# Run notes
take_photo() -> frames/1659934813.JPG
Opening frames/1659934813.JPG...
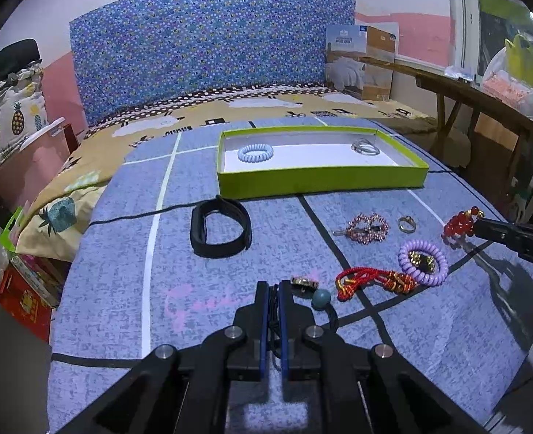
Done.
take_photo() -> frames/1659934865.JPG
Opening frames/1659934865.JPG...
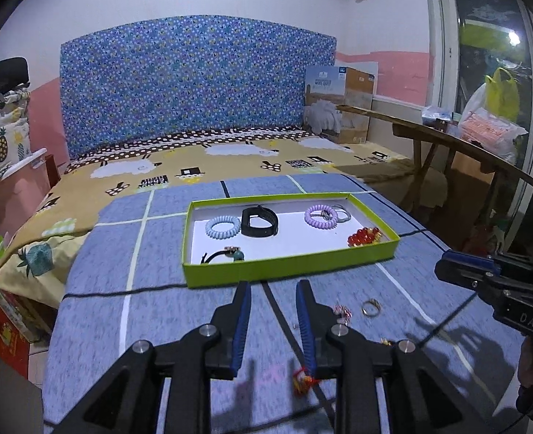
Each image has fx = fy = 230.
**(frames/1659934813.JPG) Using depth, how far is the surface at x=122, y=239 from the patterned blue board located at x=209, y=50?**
138cm

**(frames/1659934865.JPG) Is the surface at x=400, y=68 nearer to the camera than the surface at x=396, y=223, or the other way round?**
the surface at x=396, y=223

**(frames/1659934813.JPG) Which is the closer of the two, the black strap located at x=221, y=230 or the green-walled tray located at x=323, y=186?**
the black strap

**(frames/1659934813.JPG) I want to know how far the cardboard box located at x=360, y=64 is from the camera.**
104cm

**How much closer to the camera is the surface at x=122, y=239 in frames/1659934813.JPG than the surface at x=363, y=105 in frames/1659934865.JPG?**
107cm

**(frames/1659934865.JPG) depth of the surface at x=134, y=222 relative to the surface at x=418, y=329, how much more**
16cm

